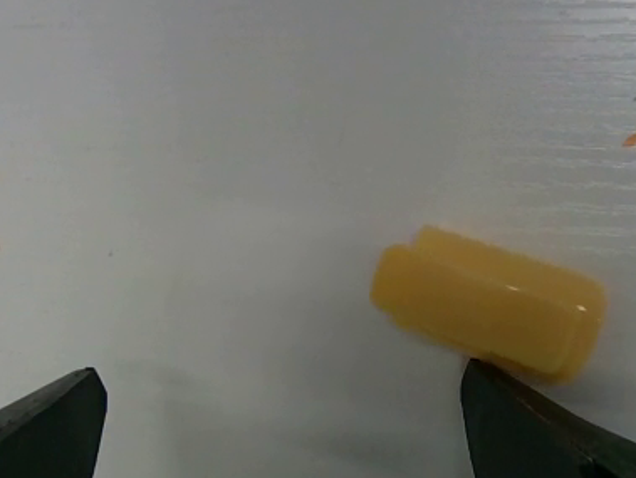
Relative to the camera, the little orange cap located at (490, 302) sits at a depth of 14.0 cm.
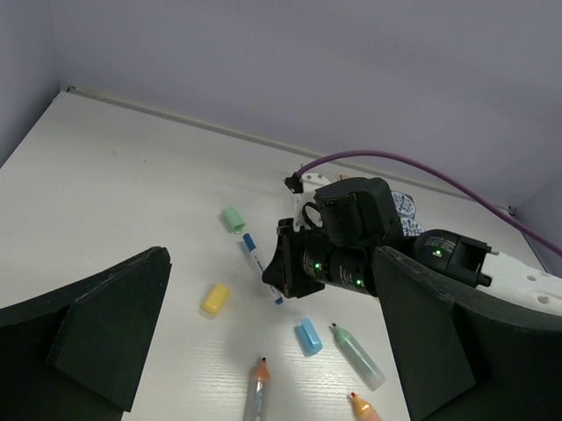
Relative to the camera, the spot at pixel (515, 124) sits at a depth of 77.5 cm.
